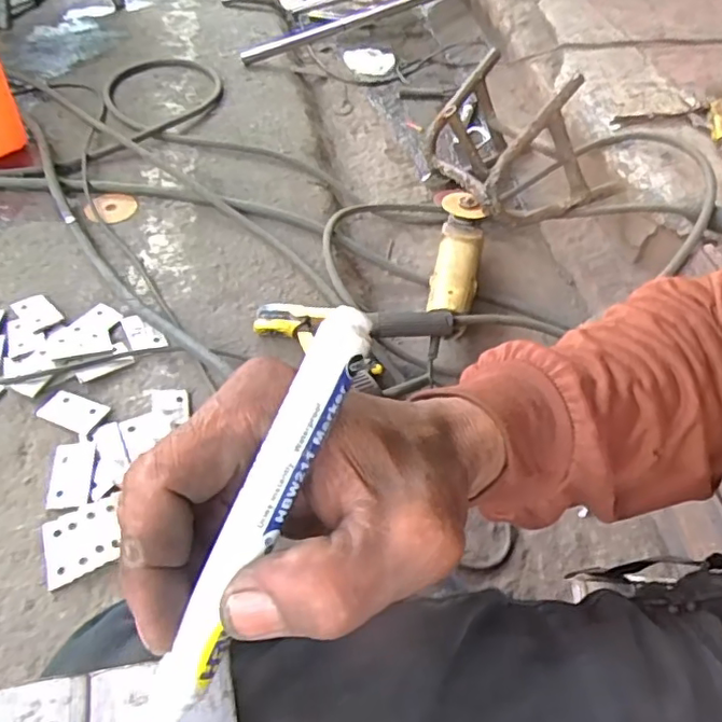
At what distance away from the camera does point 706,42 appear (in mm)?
1193

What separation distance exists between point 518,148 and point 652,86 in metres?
0.411

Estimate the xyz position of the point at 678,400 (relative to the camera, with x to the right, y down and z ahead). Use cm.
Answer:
(14.6, 1.8, 28.1)

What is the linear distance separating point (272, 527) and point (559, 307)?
2.694 feet

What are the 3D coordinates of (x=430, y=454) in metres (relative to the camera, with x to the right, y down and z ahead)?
(0.022, 0.030, 0.197)

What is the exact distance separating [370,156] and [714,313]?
0.972 meters

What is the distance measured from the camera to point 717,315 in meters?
0.298

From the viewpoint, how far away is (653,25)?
1.256 m

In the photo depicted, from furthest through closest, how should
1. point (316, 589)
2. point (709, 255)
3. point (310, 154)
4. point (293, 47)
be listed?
1. point (293, 47)
2. point (310, 154)
3. point (709, 255)
4. point (316, 589)

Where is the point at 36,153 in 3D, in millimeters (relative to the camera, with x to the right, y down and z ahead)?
(-544, -347, 1025)

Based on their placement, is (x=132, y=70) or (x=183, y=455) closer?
(x=183, y=455)

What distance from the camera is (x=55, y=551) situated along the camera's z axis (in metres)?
0.573

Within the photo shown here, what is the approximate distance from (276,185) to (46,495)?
60.1cm

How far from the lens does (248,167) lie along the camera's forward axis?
1034 mm

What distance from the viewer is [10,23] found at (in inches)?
54.17

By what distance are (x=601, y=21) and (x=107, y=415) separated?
1240 millimetres

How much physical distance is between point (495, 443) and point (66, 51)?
4.603ft

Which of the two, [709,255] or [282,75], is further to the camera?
[282,75]

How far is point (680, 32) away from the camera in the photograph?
123.0cm

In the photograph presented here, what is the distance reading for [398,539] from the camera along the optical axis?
16.2 cm

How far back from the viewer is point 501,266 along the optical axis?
0.978m

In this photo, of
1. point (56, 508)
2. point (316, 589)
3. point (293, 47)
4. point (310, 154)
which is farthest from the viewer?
point (293, 47)

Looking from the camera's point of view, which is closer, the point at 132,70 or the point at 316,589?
the point at 316,589
